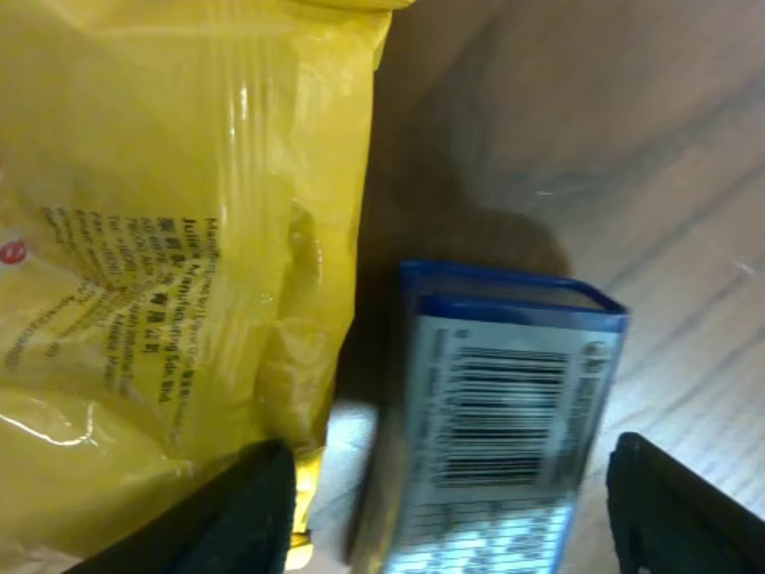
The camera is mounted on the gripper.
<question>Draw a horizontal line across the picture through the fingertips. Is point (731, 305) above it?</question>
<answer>yes</answer>
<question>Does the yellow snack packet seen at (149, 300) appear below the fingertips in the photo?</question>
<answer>no</answer>
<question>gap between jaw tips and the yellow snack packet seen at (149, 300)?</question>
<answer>approximately 0.057 m</answer>
